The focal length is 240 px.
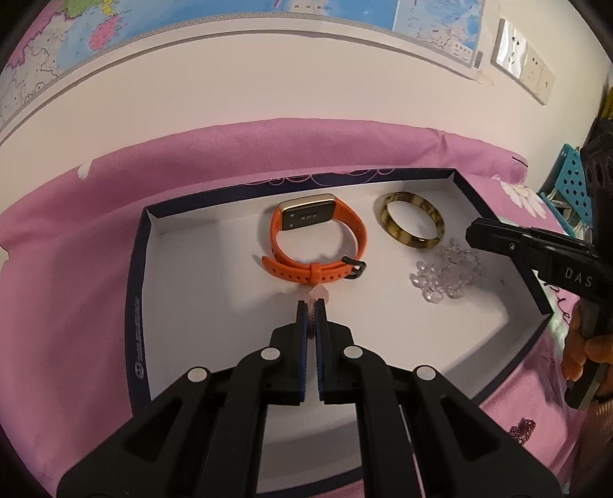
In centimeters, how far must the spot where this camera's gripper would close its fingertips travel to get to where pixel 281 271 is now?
2.9

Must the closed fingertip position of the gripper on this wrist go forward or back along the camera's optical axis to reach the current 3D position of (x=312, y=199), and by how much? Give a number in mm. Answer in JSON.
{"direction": "forward", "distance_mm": 34}

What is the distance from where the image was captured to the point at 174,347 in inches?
4.38

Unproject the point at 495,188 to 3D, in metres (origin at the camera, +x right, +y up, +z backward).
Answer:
(0.276, 0.086, -0.258)

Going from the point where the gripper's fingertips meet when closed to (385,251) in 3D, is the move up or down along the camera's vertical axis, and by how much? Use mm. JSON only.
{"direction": "up", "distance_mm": 32}

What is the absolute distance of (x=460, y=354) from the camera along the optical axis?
4.99 inches

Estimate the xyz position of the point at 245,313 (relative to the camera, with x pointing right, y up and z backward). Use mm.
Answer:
(-37, -39, -132)

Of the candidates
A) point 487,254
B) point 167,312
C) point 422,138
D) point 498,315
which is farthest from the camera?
point 422,138

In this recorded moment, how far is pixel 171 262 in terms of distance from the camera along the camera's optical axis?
14.3 centimetres

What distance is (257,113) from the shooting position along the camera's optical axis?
202mm

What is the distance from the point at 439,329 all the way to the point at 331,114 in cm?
22.6

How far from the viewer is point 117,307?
120mm

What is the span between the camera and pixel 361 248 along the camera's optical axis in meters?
0.157

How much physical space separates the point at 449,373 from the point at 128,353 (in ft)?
0.619

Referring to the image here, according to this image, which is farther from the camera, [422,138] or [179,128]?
[422,138]

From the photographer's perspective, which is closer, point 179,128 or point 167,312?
point 167,312

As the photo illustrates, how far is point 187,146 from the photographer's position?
188 millimetres

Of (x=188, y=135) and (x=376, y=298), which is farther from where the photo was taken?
(x=188, y=135)

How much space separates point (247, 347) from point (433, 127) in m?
0.334

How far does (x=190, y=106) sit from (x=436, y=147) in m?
0.295

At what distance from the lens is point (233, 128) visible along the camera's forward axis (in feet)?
0.647

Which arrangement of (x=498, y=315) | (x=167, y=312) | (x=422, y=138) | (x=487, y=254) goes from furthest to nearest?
1. (x=422, y=138)
2. (x=487, y=254)
3. (x=498, y=315)
4. (x=167, y=312)

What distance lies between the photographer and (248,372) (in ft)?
0.224

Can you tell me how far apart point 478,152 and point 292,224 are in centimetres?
33.9

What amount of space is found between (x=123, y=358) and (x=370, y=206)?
0.726ft

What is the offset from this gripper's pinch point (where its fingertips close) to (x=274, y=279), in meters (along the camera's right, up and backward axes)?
(-0.021, 0.014, -0.017)

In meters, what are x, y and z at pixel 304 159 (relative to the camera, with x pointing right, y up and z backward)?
(-0.005, 0.090, -0.230)
